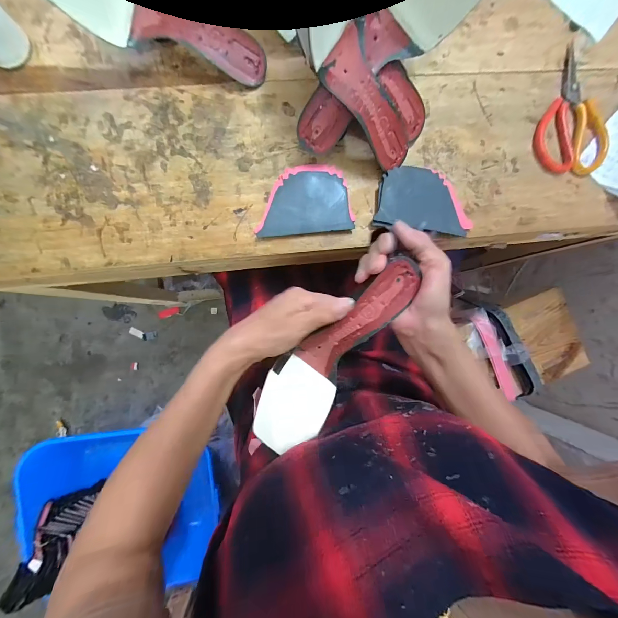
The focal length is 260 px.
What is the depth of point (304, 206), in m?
0.349
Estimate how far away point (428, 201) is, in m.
0.361
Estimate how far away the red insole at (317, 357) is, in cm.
27.9
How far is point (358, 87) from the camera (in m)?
0.309
